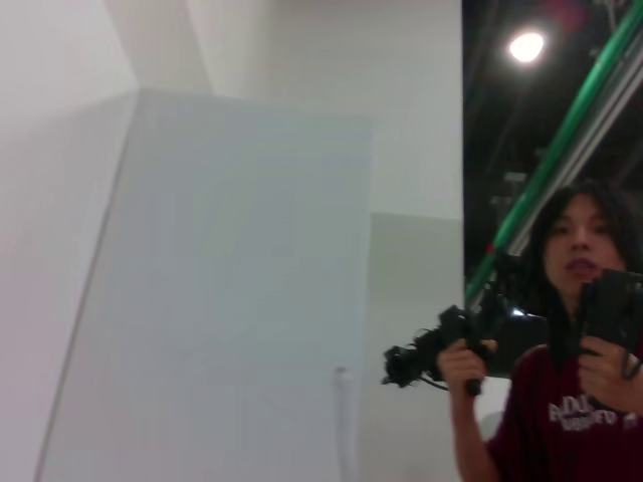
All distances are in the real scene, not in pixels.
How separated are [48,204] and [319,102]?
1.683m

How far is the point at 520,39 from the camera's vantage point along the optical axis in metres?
3.452

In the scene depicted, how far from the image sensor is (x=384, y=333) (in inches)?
76.47

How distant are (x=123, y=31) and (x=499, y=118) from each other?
152.22 inches

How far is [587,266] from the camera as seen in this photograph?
1117mm

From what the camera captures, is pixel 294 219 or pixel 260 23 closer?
pixel 294 219

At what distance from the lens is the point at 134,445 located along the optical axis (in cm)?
78.1

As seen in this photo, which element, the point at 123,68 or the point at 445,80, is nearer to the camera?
the point at 123,68

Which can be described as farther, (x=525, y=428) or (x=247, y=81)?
(x=247, y=81)

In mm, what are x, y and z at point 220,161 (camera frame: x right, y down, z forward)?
(-148, -130, 963)

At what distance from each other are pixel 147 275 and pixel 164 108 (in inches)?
11.50

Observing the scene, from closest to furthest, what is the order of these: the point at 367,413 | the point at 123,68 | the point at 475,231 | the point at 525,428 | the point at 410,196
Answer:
the point at 123,68
the point at 525,428
the point at 367,413
the point at 410,196
the point at 475,231

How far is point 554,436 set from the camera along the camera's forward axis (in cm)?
106.4

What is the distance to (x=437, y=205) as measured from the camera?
2.149 metres

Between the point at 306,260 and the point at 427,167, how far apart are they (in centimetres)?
141.2

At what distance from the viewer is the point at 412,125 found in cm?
229.4

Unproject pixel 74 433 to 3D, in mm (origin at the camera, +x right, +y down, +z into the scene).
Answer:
(-303, 240, 782)

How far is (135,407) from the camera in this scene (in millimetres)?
800

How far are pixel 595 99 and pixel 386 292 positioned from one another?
81.30 inches

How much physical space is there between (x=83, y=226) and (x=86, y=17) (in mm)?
278

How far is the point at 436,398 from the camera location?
1.863m

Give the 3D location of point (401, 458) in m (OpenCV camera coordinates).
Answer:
(0.251, 0.625, 1.789)

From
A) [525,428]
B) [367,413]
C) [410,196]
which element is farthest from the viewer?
[410,196]
